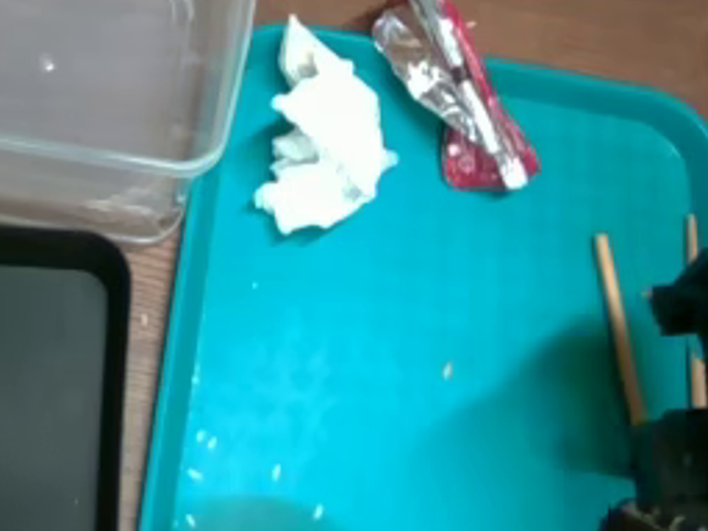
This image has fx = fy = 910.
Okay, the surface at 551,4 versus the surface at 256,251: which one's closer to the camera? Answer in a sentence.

The nearer one is the surface at 256,251.

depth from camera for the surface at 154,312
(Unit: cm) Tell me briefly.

Looks like 46.0 centimetres.

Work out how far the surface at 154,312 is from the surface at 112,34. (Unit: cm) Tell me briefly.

Roughly 16.5 centimetres in a straight line.

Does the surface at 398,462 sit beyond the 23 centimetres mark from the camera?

yes

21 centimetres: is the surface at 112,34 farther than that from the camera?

yes

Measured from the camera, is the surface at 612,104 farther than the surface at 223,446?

yes

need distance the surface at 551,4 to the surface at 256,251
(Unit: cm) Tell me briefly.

Just about 25.4 centimetres.

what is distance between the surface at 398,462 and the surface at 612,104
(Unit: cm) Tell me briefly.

Estimated: 24.8 centimetres.

